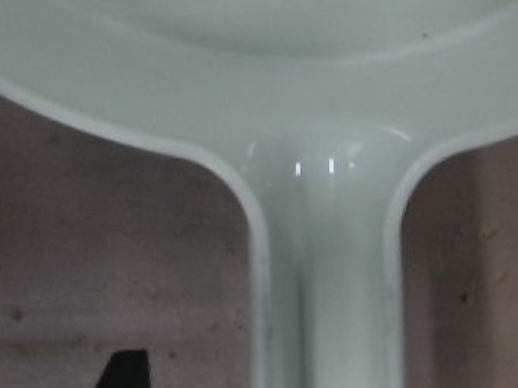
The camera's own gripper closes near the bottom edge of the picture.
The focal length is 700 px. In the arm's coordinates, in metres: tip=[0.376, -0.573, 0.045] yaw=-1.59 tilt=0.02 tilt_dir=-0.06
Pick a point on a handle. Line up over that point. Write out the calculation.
Handle: at (325, 219)
Spot straight below the gripper: (334, 373)
Gap right in the picture ≈ -0.002 m
Gap up in the picture ≈ 0.039 m
Picture right, in the arm's axes = (cos(yaw), sin(yaw)) = (cos(-1.59), sin(-1.59)) = (-0.019, -1.000)
Picture up, in the arm's axes = (-sin(yaw), cos(yaw)) = (1.000, -0.019)
Move = gap right * picture right + gap up * picture up = -0.002 * (-0.019, -1.000) + 0.039 * (1.000, -0.019) = (0.039, 0.001) m
Goal = tip + move = (0.376, -0.573) + (0.039, 0.001) = (0.415, -0.572) m
Length of the move = sqrt(0.039^2 + 0.001^2) = 0.039 m
Already lined up (within 0.02 m)? 0.039 >= 0.02, so no
